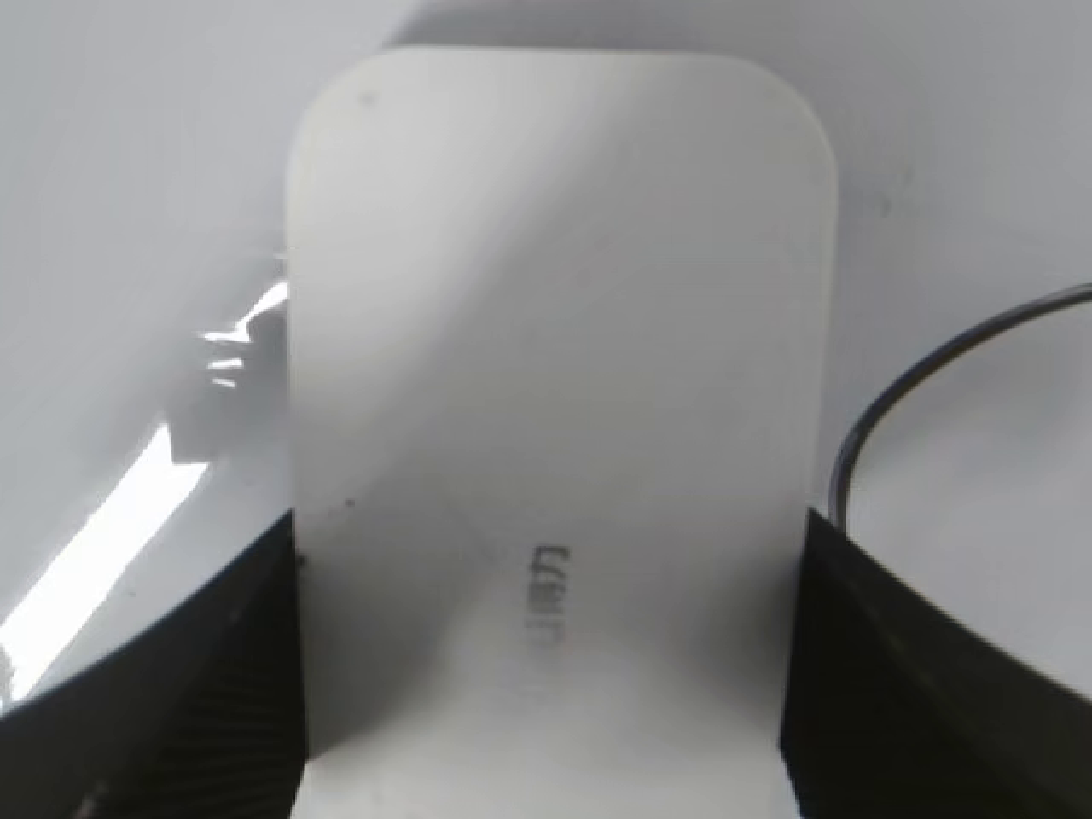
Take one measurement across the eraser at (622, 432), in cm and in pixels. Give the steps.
Actual size: about 6.3 cm
Opposite edges: (294, 432), (816, 432)
Apparent size = 816 - 294 = 522 px
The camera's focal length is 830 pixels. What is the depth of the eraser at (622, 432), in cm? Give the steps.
Depth = focal length * actual size / apparent size = 830 * 6.3 / 522 = 10.0 cm
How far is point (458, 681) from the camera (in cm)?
10.8
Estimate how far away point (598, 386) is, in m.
0.101
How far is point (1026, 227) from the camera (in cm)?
13.9
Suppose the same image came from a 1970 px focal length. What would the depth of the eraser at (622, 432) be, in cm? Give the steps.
Depth = focal length * actual size / apparent size = 1970 * 6.3 / 522 = 23.8 cm
